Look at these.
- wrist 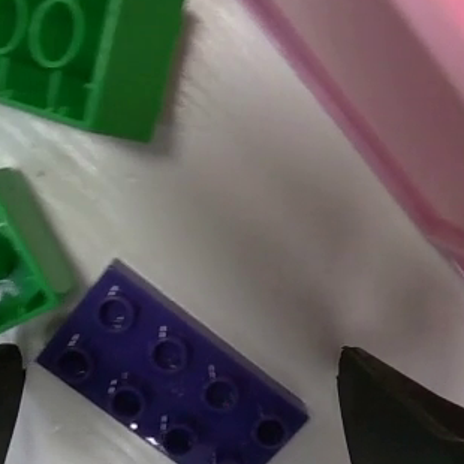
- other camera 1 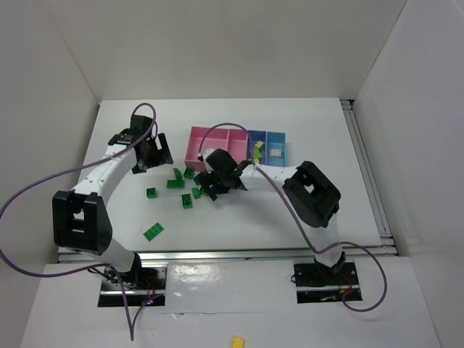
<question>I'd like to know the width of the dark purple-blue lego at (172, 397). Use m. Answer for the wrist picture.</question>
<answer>0.032 meters</answer>
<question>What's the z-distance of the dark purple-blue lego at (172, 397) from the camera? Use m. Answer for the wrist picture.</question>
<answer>0.146 meters</answer>
